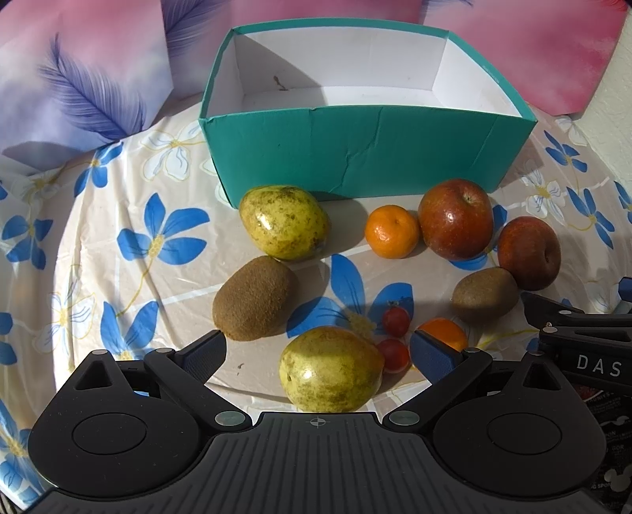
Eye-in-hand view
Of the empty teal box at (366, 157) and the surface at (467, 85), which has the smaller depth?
empty teal box at (366, 157)
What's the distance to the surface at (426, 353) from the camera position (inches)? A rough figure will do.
5
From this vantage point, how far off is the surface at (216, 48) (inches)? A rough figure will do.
12
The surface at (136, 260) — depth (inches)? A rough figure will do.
10
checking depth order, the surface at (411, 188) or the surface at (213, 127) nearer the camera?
surface at (213, 127)
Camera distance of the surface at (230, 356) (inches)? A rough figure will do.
8
